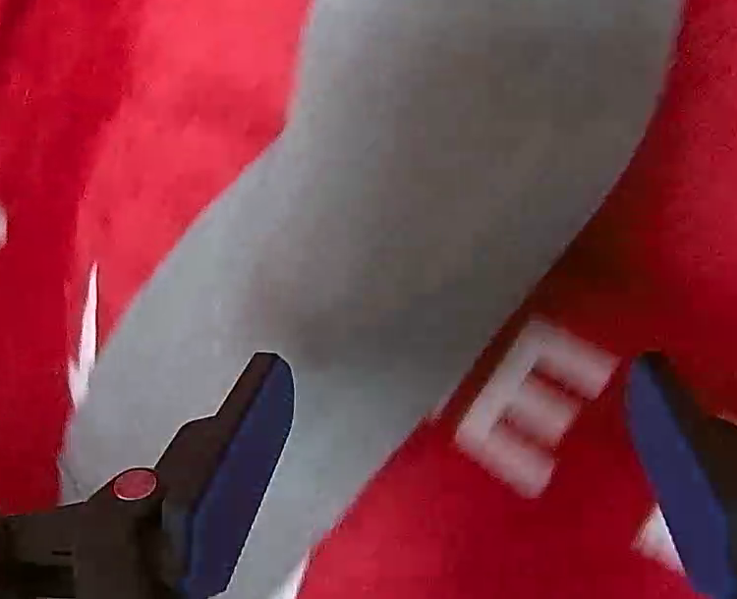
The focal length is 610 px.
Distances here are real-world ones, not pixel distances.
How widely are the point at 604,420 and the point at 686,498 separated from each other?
50 mm

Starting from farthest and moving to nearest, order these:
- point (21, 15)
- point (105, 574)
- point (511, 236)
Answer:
point (21, 15) → point (511, 236) → point (105, 574)

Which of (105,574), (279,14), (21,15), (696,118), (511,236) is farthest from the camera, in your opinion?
(21,15)

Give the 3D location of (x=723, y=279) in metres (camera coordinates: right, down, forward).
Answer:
(0.073, -0.002, 0.112)

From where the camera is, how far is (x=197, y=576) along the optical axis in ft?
0.24

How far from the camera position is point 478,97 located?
0.14m

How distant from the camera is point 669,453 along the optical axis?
3.56 inches

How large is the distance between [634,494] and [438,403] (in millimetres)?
57

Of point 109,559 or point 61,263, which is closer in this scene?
point 109,559

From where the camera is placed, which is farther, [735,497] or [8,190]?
[8,190]

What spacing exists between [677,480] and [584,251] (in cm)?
6.4

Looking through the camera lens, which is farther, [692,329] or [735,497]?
[692,329]

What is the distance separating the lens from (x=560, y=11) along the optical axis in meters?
0.12

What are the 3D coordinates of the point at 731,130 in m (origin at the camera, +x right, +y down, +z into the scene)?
(0.074, -0.033, 0.105)

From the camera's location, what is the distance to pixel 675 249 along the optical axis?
119mm

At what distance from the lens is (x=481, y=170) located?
0.463 ft

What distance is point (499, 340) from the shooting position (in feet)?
0.49

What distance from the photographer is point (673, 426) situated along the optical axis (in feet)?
0.29

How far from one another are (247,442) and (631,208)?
93 millimetres

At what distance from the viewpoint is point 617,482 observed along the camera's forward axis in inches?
5.05

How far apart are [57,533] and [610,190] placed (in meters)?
0.13

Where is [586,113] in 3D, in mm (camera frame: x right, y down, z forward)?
(48, -41, 124)
